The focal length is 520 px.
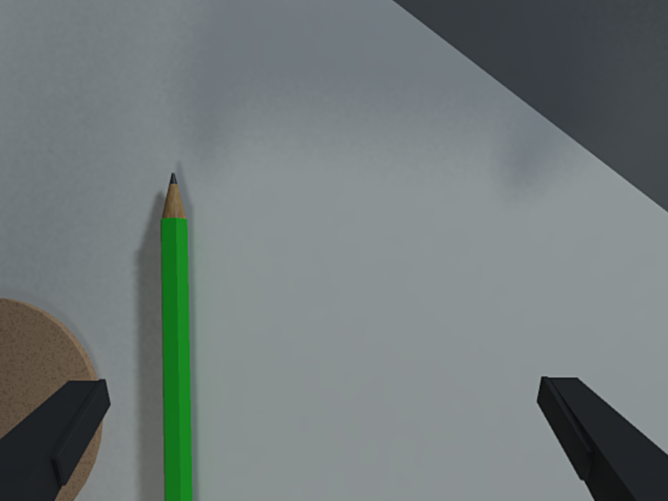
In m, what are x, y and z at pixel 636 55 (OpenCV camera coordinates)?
(0.112, -0.072, 0.194)

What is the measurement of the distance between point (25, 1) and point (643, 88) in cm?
24.5

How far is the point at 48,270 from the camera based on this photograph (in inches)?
8.06

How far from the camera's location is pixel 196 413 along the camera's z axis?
195mm

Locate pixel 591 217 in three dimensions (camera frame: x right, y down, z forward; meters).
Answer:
(0.093, -0.012, 0.190)

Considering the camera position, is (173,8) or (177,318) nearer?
(177,318)

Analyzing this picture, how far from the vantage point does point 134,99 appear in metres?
0.21

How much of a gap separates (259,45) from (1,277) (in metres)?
0.14

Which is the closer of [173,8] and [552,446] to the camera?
[552,446]

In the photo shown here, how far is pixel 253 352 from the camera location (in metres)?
0.20

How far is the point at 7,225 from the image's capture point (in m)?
0.21

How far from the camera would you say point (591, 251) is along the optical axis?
0.19m

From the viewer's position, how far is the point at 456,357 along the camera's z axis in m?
0.19

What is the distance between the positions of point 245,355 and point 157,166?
8.1 centimetres

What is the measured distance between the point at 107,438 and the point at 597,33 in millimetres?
239

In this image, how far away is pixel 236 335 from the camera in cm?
19.7

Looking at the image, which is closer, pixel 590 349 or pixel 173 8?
pixel 590 349
